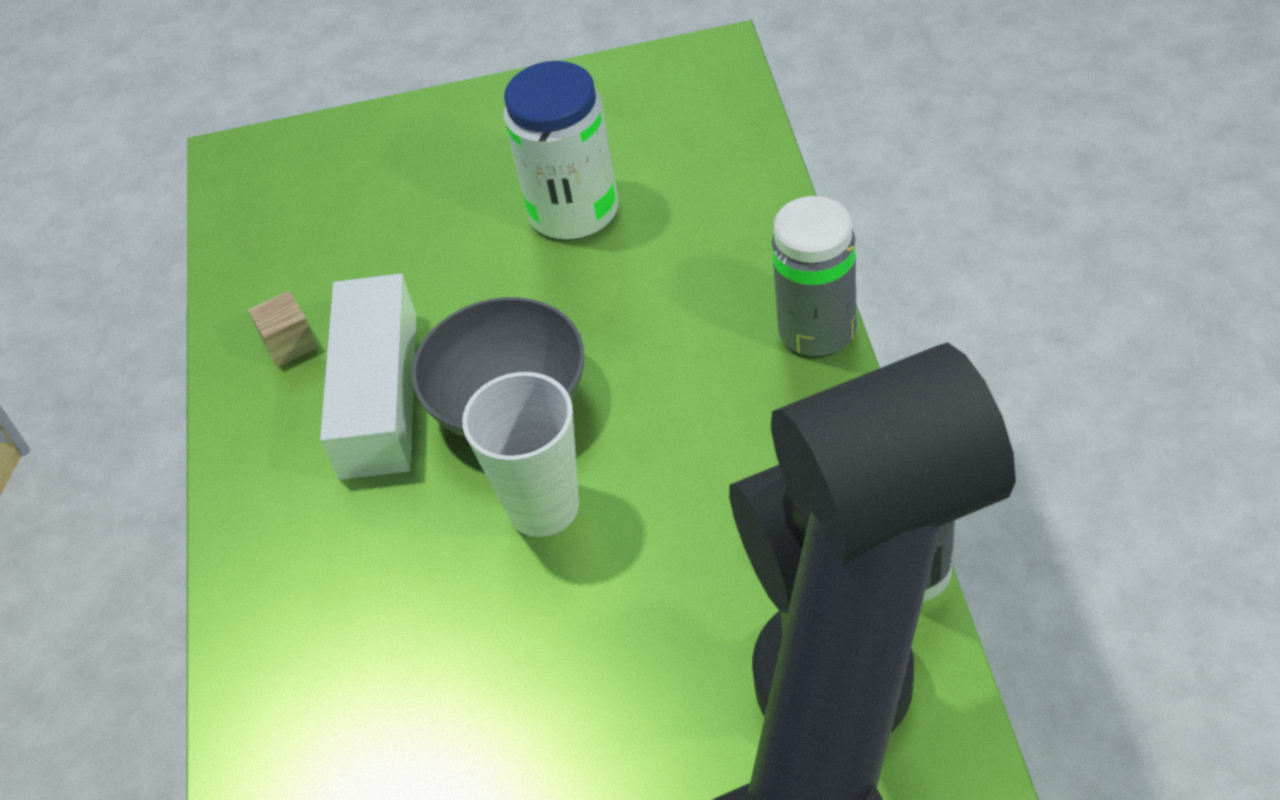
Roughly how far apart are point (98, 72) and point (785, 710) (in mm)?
2410

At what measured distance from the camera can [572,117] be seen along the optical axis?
4.141ft

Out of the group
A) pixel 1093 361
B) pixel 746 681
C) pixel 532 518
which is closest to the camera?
pixel 746 681

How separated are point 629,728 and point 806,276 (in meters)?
0.35

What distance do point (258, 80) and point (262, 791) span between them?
191.3cm

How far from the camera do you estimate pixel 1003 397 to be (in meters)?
2.15

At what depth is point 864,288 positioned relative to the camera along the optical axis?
7.549ft

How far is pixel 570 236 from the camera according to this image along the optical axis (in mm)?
1353

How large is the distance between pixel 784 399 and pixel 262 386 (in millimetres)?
421

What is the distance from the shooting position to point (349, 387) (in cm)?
122.0

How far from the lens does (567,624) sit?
1126mm

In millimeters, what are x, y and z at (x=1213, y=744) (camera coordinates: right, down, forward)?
(646, 388, 1812)

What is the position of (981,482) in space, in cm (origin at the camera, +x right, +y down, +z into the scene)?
(15.5, 3.7, 73.0)

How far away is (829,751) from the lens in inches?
29.73

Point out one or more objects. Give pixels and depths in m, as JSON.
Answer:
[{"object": "cube", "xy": [283, 328], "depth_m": 1.286}, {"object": "bowl", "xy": [493, 353], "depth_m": 1.280}]

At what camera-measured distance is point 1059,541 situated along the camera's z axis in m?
2.00

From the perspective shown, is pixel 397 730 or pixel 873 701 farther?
pixel 397 730

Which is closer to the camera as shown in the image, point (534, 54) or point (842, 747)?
point (842, 747)
